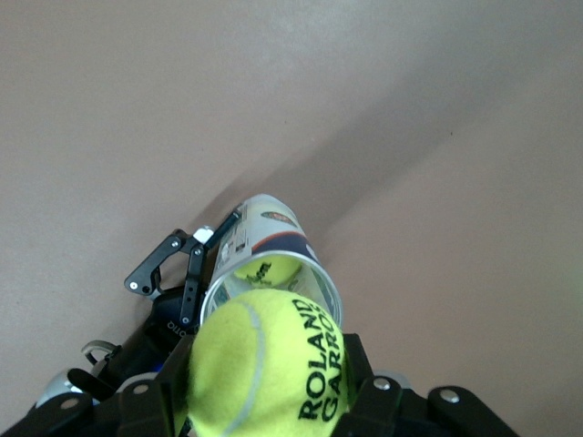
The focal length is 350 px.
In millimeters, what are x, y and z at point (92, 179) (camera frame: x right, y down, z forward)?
(-203, -41, 353)

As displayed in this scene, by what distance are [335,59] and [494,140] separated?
20.5 cm

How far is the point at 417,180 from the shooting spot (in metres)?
0.400

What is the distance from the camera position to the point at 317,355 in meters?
0.131

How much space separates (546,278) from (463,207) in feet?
0.537

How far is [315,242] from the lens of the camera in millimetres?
401

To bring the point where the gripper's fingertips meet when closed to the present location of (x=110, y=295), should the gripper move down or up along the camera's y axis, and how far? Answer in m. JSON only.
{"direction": "down", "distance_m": 0.023}

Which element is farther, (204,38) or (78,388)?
(204,38)

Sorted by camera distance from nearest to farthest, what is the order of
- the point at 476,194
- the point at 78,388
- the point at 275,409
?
the point at 275,409 → the point at 78,388 → the point at 476,194

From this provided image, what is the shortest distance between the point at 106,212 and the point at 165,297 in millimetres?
137

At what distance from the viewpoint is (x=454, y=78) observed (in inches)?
14.85

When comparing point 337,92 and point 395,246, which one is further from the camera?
point 395,246

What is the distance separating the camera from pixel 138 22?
327 mm

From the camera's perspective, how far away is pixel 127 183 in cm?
35.9

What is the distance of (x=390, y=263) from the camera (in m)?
0.421

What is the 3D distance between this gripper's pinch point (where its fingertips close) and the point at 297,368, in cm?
4.0

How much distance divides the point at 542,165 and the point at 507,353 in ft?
0.835

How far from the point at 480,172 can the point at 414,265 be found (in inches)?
5.23

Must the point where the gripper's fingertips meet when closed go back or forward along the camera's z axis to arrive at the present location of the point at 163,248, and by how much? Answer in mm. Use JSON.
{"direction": "forward", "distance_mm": 118}

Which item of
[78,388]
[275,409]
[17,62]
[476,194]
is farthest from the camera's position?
[476,194]

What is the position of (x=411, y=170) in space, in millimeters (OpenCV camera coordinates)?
(132, -55, 396)

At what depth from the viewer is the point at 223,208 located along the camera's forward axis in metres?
0.378

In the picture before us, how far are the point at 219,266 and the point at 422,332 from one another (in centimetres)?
33.5

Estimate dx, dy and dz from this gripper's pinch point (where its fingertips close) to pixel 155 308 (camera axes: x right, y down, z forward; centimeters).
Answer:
(-10.1, 1.2, 12.1)

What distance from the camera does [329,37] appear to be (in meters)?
0.351

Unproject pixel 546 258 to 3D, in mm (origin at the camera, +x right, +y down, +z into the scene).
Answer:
(325, 49, 449)

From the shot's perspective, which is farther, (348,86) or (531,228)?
(531,228)
